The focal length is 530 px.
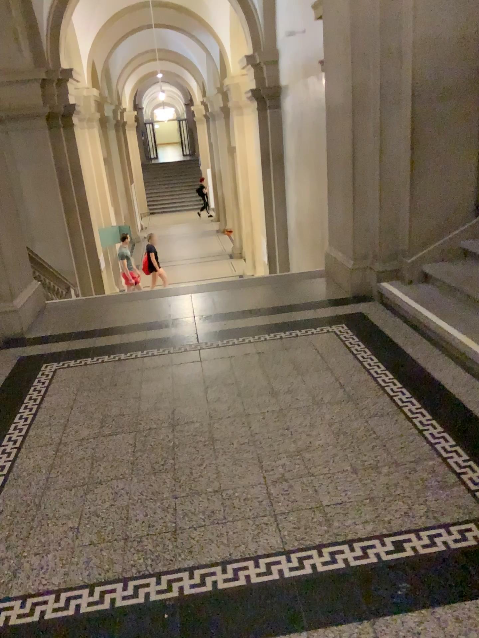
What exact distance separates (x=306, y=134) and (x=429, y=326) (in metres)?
2.36

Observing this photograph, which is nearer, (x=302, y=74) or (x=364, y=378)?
(x=364, y=378)

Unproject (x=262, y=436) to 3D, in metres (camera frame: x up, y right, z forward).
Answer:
(-0.63, 0.12, 2.71)

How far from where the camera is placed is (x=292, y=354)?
11.9ft

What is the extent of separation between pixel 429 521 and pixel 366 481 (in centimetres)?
32

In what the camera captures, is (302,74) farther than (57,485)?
Yes

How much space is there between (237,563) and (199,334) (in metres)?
2.35

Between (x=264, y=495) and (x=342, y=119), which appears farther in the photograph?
(x=342, y=119)

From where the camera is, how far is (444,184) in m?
4.14

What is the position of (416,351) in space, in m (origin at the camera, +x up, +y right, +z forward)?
(-0.26, 1.16, 3.46)

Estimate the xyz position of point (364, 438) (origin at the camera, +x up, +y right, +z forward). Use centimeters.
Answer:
(-62, 62, 260)

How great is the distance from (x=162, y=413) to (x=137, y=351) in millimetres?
1003

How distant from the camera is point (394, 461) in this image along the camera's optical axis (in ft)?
7.89

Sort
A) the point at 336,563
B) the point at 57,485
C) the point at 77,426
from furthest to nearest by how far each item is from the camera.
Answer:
the point at 77,426 > the point at 57,485 > the point at 336,563

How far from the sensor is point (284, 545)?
1993mm

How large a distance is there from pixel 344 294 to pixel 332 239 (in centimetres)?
55

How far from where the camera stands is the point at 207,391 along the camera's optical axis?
323cm

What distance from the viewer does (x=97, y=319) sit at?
4.67m

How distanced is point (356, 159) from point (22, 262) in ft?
9.98

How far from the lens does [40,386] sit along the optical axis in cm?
350

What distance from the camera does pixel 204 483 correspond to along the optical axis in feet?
7.82

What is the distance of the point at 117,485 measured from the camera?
242 cm

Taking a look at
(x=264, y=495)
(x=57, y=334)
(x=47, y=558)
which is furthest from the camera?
(x=57, y=334)
